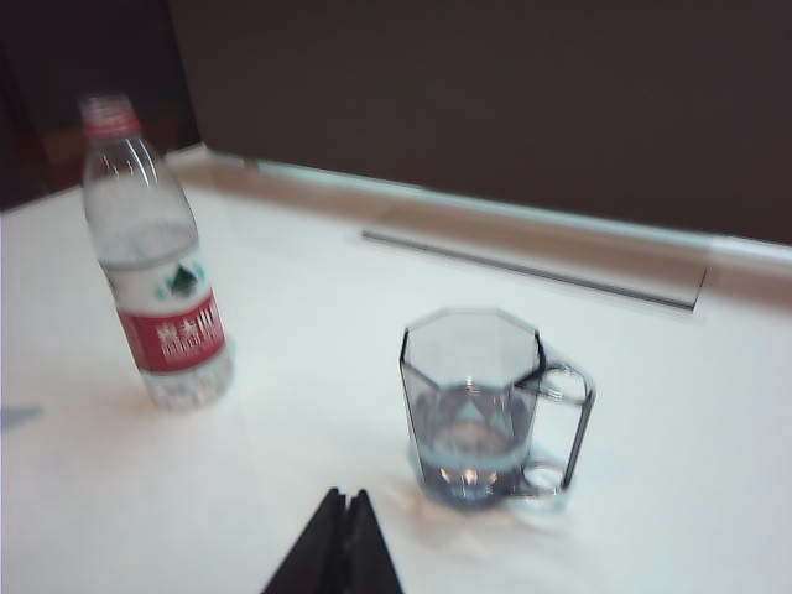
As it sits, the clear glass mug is ten centimetres tall.
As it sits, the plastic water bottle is twenty-two centimetres tall.
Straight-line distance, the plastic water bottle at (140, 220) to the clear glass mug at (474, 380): twenty-three centimetres.
